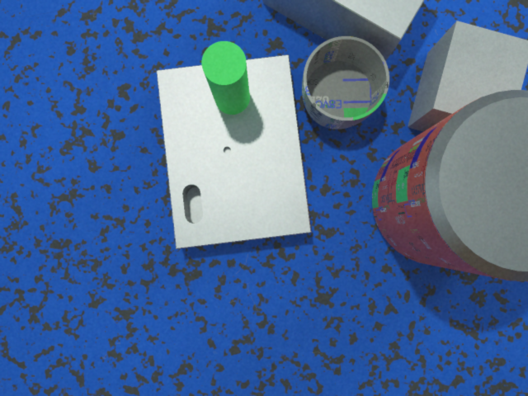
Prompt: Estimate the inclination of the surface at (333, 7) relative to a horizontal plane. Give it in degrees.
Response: approx. 90 degrees

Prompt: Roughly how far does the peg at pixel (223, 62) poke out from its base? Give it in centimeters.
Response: approx. 5.9 centimetres

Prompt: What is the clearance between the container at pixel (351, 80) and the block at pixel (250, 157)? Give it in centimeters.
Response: approx. 0.5 centimetres

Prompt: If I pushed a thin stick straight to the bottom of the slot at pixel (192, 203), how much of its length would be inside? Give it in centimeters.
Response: approx. 1.8 centimetres

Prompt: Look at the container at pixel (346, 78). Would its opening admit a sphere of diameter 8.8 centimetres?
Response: no

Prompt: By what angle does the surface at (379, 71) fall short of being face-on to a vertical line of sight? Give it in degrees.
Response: approx. 89 degrees

